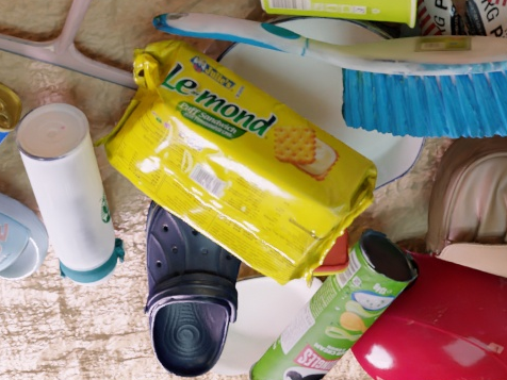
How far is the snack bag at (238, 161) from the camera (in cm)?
87.0
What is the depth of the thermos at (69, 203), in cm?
95.4
